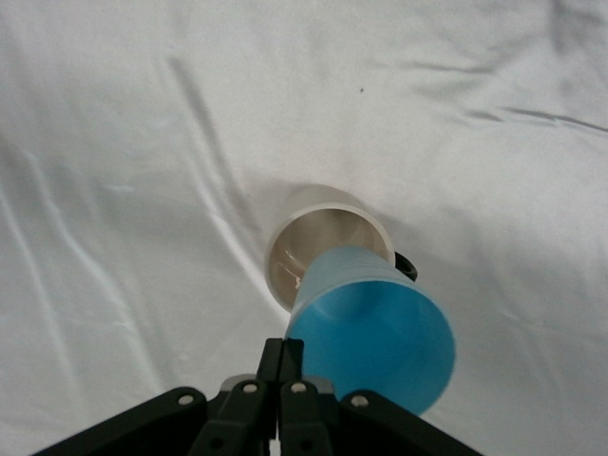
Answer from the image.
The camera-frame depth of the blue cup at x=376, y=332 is 224 millimetres.
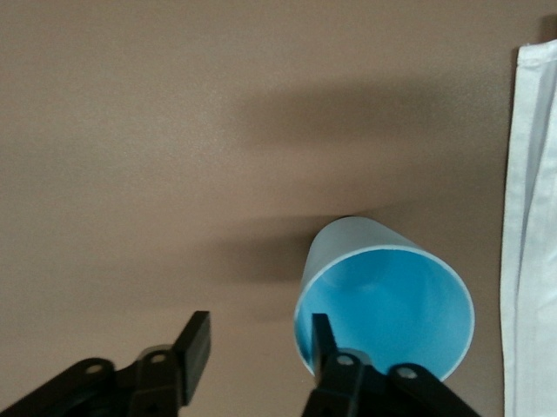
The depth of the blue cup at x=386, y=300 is 207 millimetres.
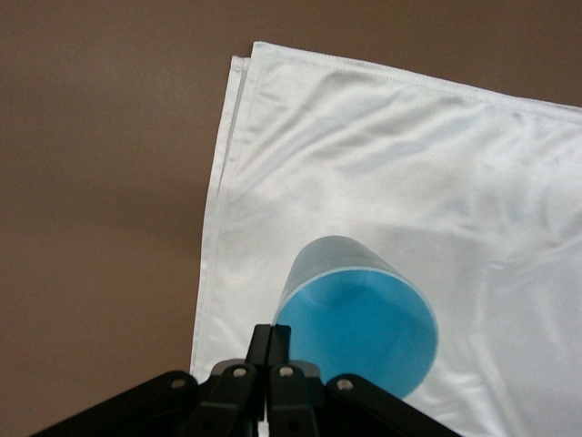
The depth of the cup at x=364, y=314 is 228 millimetres.
